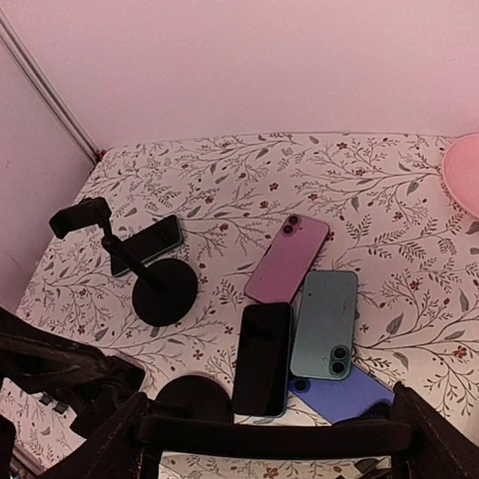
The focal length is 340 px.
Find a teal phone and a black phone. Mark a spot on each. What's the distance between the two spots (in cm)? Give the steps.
Teal phone: at (322, 346), depth ≈ 38.4 cm
Black phone: at (266, 323), depth ≈ 42.0 cm
Gap in the image plane ≈ 6.9 cm
Depth gap = 42.0 − 38.4 = 3.6 cm
Straight-line distance = √(gap in the image plane² + depth gap²) = √(6.9² + 3.6²) = 7.8 cm
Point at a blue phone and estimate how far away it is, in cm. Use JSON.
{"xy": [342, 399], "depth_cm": 35.0}
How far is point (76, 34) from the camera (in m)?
0.52
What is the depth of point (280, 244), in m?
0.49
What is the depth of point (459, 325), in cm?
36.3
